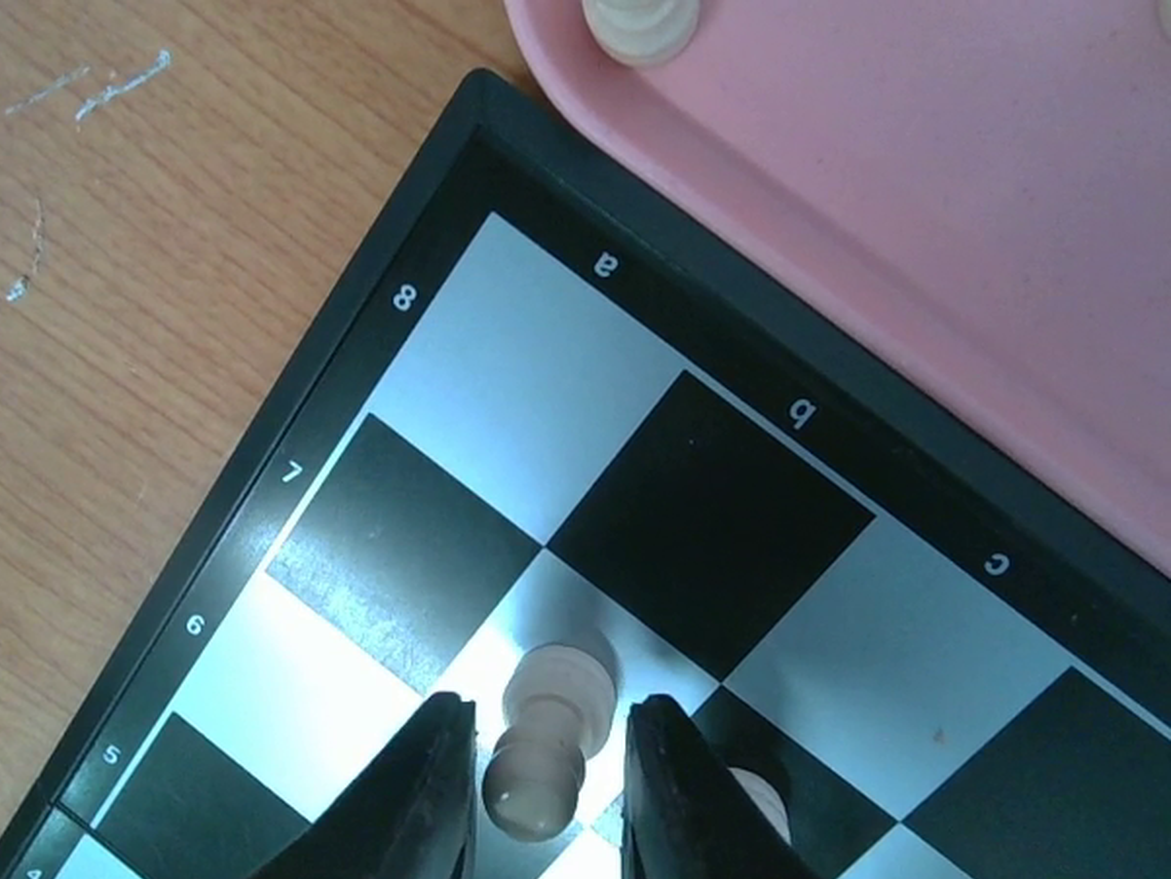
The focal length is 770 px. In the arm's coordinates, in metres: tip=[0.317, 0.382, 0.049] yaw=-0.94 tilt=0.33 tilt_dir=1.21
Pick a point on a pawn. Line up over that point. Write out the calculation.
Pawn: at (558, 696)
Going straight down, the gripper lands at: (557, 737)
Offset right in the picture ~ -0.001 m
Offset up in the picture ~ 0.002 m
Picture right, in the arm's axes = (cos(yaw), sin(yaw)) = (cos(-0.94), sin(-0.94)) = (0.590, -0.808)
Picture up, in the arm's axes = (-sin(yaw), cos(yaw)) = (0.808, 0.590)
Move = offset right * picture right + offset up * picture up = -0.001 * (0.590, -0.808) + 0.002 * (0.808, 0.590) = (0.001, 0.002) m
Target = tip + move = (0.317, 0.382) + (0.001, 0.002) = (0.318, 0.384) m
Distance to move = sqrt(0.001**2 + 0.002**2) = 0.002 m
Lined up before moving (within 0.02 m)? 0.002 < 0.02, so yes
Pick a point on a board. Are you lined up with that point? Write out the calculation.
Board: at (550, 423)
Going straight down, the gripper lands at: (557, 737)
Offset right in the picture ~ -0.004 m
Offset up in the picture ~ 0.037 m
Picture right, in the arm's axes = (cos(yaw), sin(yaw)) = (cos(-0.94), sin(-0.94)) = (0.590, -0.808)
Picture up, in the arm's axes = (-sin(yaw), cos(yaw)) = (0.808, 0.590)
Move = offset right * picture right + offset up * picture up = -0.004 * (0.590, -0.808) + 0.037 * (0.808, 0.590) = (0.028, 0.025) m
Target = tip + move = (0.317, 0.382) + (0.028, 0.025) = (0.345, 0.407) m
Distance to move = sqrt(0.028**2 + 0.025**2) = 0.038 m
Lined up (within 0.02 m)? 0.038 >= 0.02, so no
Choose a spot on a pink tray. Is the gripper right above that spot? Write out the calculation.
Pink tray: at (947, 170)
Going straight down, the gripper lands at: (557, 737)
Offset right in the picture ~ 0.047 m
Offset up in the picture ~ 0.072 m
Picture right, in the arm's axes = (cos(yaw), sin(yaw)) = (cos(-0.94), sin(-0.94)) = (0.590, -0.808)
Picture up, in the arm's axes = (-sin(yaw), cos(yaw)) = (0.808, 0.590)
Move = offset right * picture right + offset up * picture up = 0.047 * (0.590, -0.808) + 0.072 * (0.808, 0.590) = (0.086, 0.005) m
Target = tip + move = (0.317, 0.382) + (0.086, 0.005) = (0.403, 0.387) m
Distance to move = sqrt(0.086**2 + 0.005**2) = 0.086 m
Lined up (within 0.02 m)? 0.086 >= 0.02, so no
